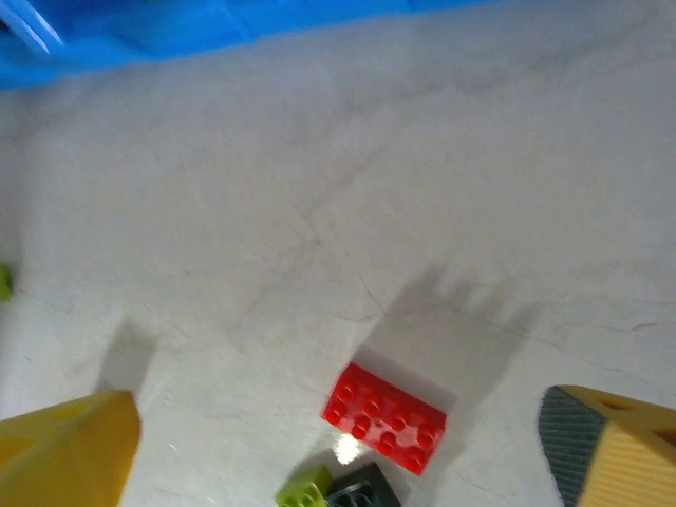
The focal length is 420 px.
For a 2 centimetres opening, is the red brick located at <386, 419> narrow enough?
No.

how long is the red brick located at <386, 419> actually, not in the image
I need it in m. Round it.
0.06 metres.

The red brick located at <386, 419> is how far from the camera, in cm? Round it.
22 centimetres.

